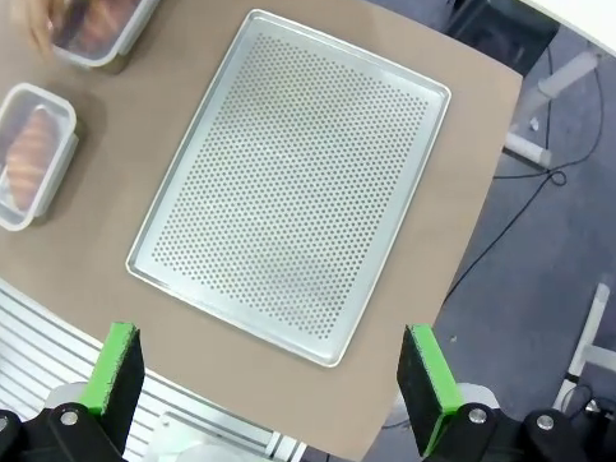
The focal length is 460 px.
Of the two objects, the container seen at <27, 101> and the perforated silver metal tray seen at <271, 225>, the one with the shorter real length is the container.
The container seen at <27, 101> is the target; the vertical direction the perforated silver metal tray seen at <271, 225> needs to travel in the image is up.
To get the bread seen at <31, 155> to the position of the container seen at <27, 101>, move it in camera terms 14 mm to the left, 80 mm up and 4 mm forward.
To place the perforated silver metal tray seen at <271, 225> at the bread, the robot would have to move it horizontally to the left in the image.
